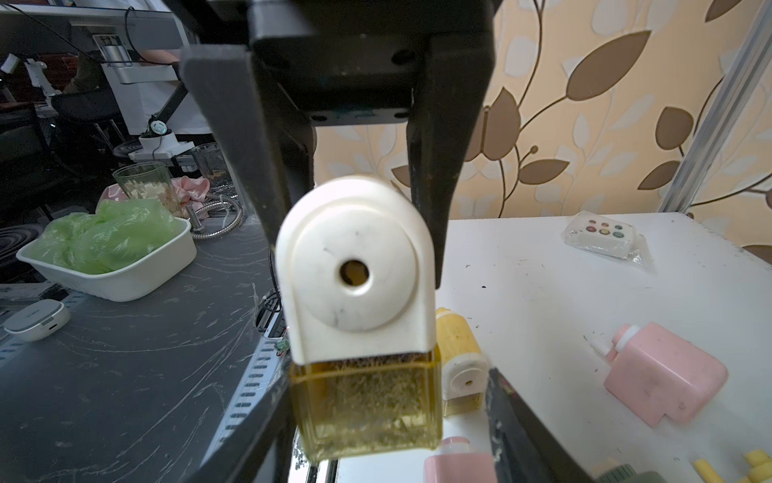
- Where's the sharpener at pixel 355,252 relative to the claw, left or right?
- left
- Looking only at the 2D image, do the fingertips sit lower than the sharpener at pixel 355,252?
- yes
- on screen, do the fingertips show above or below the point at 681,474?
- above
